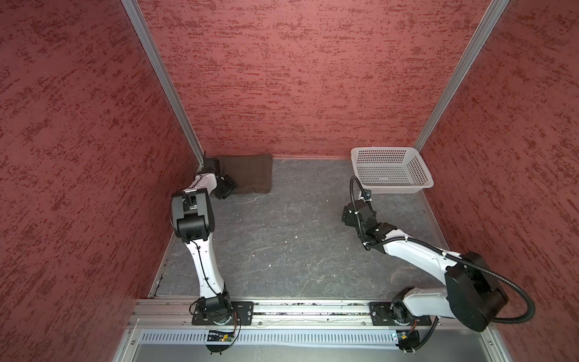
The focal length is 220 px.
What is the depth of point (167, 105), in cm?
96.4
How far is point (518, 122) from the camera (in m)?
0.670
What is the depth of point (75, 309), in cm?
55.8
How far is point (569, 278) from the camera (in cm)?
54.1
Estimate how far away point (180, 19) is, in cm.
75.8
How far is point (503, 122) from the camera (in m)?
0.717
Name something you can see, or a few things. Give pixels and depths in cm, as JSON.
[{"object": "white perforated plastic basket", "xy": [398, 169], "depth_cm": 117.9}, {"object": "aluminium base rail", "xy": [273, 317], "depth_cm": 74.9}, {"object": "white slotted cable duct", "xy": [273, 337], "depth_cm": 71.5}]
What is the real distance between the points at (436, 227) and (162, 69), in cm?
137.6
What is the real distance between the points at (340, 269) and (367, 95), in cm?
75.0
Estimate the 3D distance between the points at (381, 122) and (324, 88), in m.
0.350
